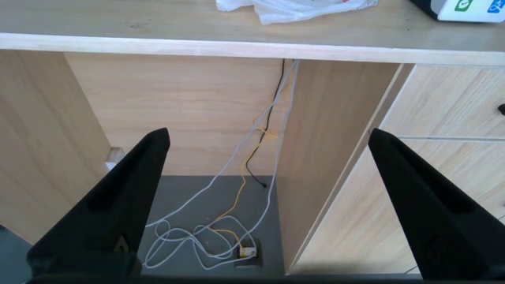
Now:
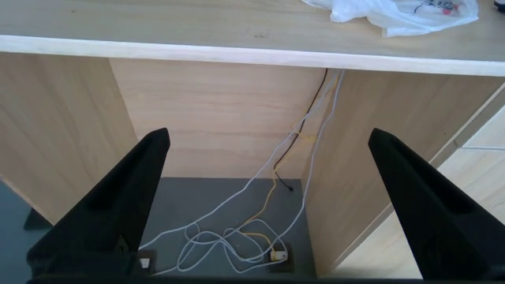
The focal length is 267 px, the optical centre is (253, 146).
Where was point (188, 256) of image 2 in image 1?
[157, 253]
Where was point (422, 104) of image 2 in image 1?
[349, 94]
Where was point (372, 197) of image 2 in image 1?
[318, 190]
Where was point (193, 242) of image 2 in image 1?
[163, 239]
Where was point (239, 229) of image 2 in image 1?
[209, 226]
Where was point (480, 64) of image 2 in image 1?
[345, 47]
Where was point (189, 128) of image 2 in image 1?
[156, 125]
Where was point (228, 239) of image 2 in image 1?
[197, 236]
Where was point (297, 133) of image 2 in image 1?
[261, 129]
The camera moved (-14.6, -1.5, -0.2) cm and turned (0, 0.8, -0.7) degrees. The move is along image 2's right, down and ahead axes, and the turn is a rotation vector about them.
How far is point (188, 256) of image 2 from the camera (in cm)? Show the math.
Same point in image 1: (157, 253)
Lens distortion: small
Corrected for the turn = (157, 253) rotated by (0, -0.8, 0.7) degrees = (151, 252)
Disparity in x = 151 − 188 = -37 px
Pixels from centre = 151 − 253 = -102 px
Depth = (focal length × move right − pixels from centre × move ahead) / disparity = (267 × (-14.6) − (-102) × (-0.2)) / (-37) = (-3898.2 − 20.4) / (-37) = -3918.6 / (-37) = 105.9 cm
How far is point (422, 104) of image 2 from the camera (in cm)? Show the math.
Same point in image 1: (349, 94)
Lens distortion: small
Corrected for the turn = (349, 94) rotated by (0, -0.8, 0.7) degrees = (345, 95)
Disparity in x = 345 − 422 = -77 px
Pixels from centre = 345 − 253 = 92 px
Depth = (focal length × move right − pixels from centre × move ahead) / disparity = (267 × (-14.6) − 92 × (-0.2)) / (-77) = (-3898.2 − (-18.4)) / (-77) = -3879.8 / (-77) = 50.4 cm
